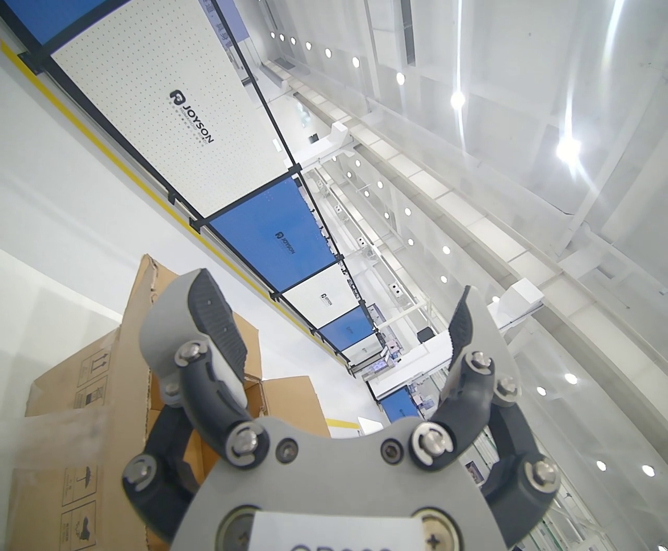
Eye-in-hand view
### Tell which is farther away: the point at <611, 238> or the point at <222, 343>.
point at <611, 238>

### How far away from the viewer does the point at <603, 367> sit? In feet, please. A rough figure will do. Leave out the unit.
14

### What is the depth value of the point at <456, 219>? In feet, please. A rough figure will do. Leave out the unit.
20

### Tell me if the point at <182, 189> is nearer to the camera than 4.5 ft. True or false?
false

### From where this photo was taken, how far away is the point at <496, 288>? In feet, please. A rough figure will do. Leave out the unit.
19

